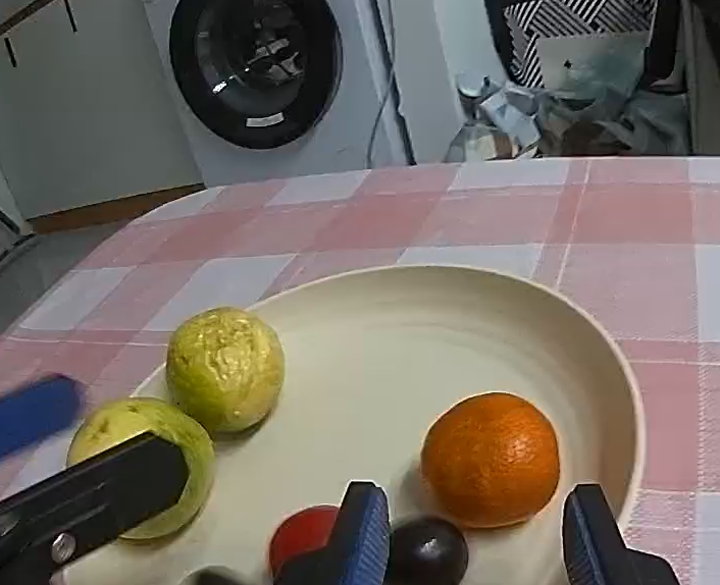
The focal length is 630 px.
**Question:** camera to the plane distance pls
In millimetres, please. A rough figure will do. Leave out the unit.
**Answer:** no plane in view

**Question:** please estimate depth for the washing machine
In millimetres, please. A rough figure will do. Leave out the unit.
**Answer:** 1438

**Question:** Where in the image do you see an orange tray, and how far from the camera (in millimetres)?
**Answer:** can't see any orange tray

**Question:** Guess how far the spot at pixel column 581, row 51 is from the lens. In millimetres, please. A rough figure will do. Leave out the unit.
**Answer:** 1659

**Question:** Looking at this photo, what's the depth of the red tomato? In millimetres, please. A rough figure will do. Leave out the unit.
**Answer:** 167

